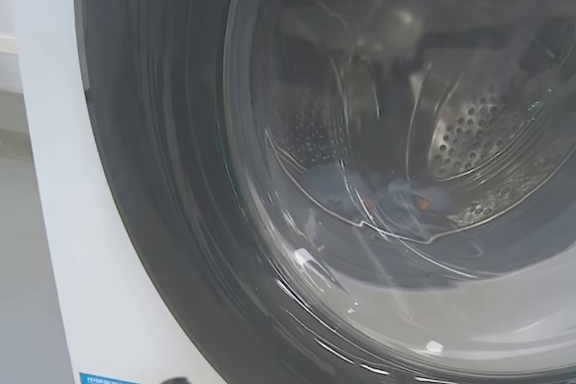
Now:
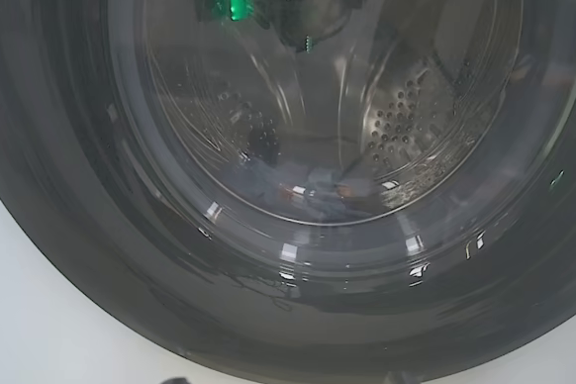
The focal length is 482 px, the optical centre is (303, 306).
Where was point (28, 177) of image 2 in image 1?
[147, 181]
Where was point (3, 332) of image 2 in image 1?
[95, 317]
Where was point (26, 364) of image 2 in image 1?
[110, 349]
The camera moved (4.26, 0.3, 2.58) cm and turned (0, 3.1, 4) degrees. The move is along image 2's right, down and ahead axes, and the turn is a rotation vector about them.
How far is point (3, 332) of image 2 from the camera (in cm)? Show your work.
In image 1: (95, 317)
Lens distortion: small
Without the rotation = (95, 317) rotated by (0, -3.1, -4) degrees = (65, 333)
Parallax in x = 65 - 3 = 62 px
Pixels from centre = 65 - 303 = -238 px
Depth = (focal length * move right - pixels from centre * move ahead) / parallax = (482 * 4.26 - (-238) * 2.58) / 62 = (2053.32 - (-614.04)) / 62 = 2667.36 / 62 = 43.0 cm
